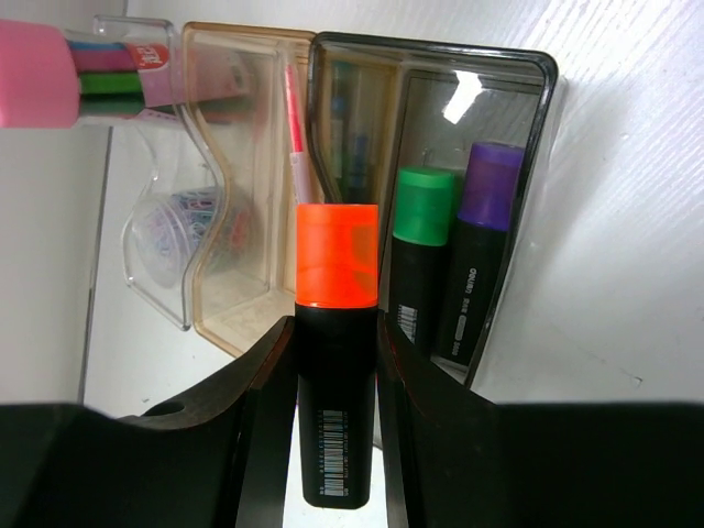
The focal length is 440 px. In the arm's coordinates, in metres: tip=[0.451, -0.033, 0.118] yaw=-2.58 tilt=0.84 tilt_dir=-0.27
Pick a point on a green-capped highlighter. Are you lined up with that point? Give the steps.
Green-capped highlighter: pixel (418, 253)
Where the gripper would land if lowered straight down: (433, 273)
Offset right in the picture ≈ -0.008 m
Offset up in the picture ≈ 0.008 m
Picture right, in the arm's axes = (cos(yaw), sin(yaw)) = (cos(-2.58), sin(-2.58)) = (-0.846, -0.533)
Picture up, in the arm's axes = (-sin(yaw), cos(yaw)) = (0.533, -0.846)
Move = offset right × picture right + offset up × picture up = -0.008 × (-0.846, -0.533) + 0.008 × (0.533, -0.846) = (0.011, -0.003) m
Target = tip + move = (0.451, -0.033) + (0.011, -0.003) = (0.462, -0.036) m
Length of the move = √(0.011² + (-0.003)²) = 0.011 m
Lined up (within 0.02 m)? 0.011 < 0.02, so yes
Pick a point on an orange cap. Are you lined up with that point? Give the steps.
Orange cap: pixel (337, 259)
Where the gripper would land if lowered straight down: (433, 273)
Offset right in the picture ≈ 0.008 m (as if seen from straight overhead; perspective puts the point's pixel left of the landing spot)
Offset up in the picture ≈ 0.026 m
Picture right, in the arm's axes = (cos(yaw), sin(yaw)) = (cos(-2.58), sin(-2.58)) = (-0.846, -0.533)
Picture up, in the arm's axes = (-sin(yaw), cos(yaw)) = (0.533, -0.846)
Move = offset right × picture right + offset up × picture up = 0.008 × (-0.846, -0.533) + 0.026 × (0.533, -0.846) = (0.007, -0.026) m
Target = tip + move = (0.451, -0.033) + (0.007, -0.026) = (0.458, -0.059) m
Length of the move = √(0.007² + (-0.026)²) = 0.027 m
Lined up (within 0.02 m)? 0.027 ≥ 0.02, so no
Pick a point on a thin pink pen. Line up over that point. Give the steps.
Thin pink pen: pixel (294, 132)
Where the gripper would land if lowered straight down: (433, 273)
Offset right in the picture ≈ -0.089 m
Offset up in the picture ≈ 0.065 m
Picture right, in the arm's axes = (cos(yaw), sin(yaw)) = (cos(-2.58), sin(-2.58)) = (-0.846, -0.533)
Picture up, in the arm's axes = (-sin(yaw), cos(yaw)) = (0.533, -0.846)
Move = offset right × picture right + offset up × picture up = -0.089 × (-0.846, -0.533) + 0.065 × (0.533, -0.846) = (0.110, -0.008) m
Target = tip + move = (0.451, -0.033) + (0.110, -0.008) = (0.561, -0.041) m
Length of the move = √(0.110² + (-0.008)²) = 0.110 m
Lined up to begin with (within 0.02 m)? 0.110 ≥ 0.02, so no
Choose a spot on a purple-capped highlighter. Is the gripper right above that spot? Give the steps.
Purple-capped highlighter: pixel (475, 248)
Where the gripper would land if lowered straight down: (433, 273)
Offset right in the picture ≈ 0.018 m
Offset up in the picture ≈ 0.014 m
Picture right, in the arm's axes = (cos(yaw), sin(yaw)) = (cos(-2.58), sin(-2.58)) = (-0.846, -0.533)
Picture up, in the arm's axes = (-sin(yaw), cos(yaw)) = (0.533, -0.846)
Move = offset right × picture right + offset up × picture up = 0.018 × (-0.846, -0.533) + 0.014 × (0.533, -0.846) = (-0.008, -0.021) m
Target = tip + move = (0.451, -0.033) + (-0.008, -0.021) = (0.443, -0.054) m
Length of the move = √((-0.008)² + (-0.021)²) = 0.022 m
Lined up (within 0.02 m)? 0.022 ≥ 0.02, so no
